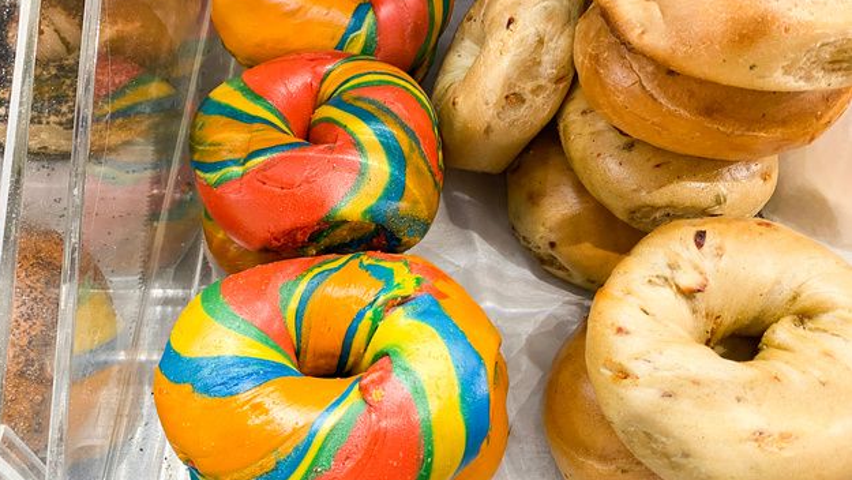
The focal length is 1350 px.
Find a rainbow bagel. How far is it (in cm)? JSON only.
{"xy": [334, 387], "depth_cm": 51.7}
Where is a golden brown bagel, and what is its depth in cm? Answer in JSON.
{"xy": [59, 70], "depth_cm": 55.2}
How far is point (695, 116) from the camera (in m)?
0.529
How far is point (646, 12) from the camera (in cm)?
51.0
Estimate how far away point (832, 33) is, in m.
0.485
